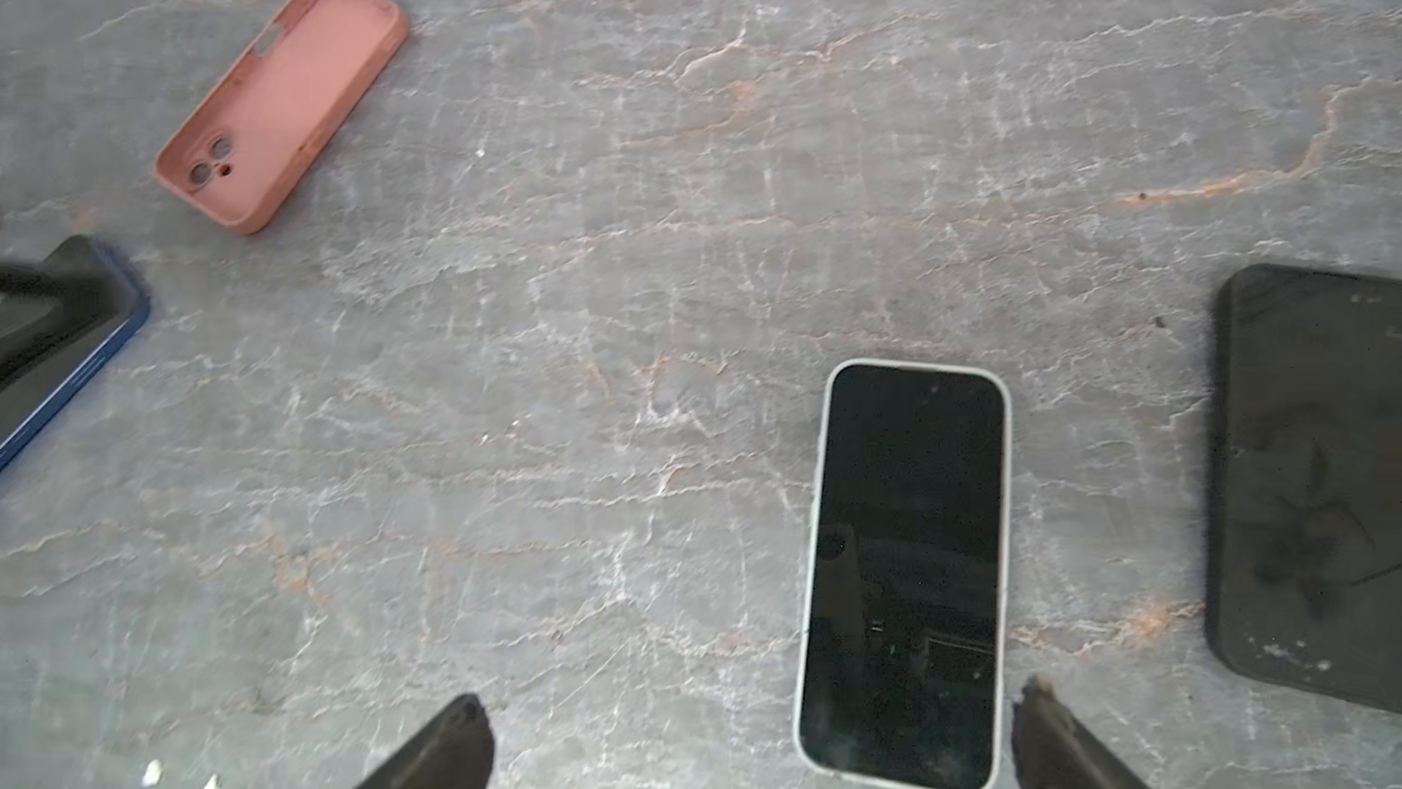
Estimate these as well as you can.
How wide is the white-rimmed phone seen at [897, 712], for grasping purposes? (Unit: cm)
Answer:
~7.4 centimetres
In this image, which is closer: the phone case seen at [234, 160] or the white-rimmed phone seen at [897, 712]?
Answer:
the white-rimmed phone
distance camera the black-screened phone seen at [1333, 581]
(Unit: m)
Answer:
~0.206 metres
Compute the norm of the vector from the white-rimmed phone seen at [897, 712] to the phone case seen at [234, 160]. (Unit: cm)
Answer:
~43.1 centimetres
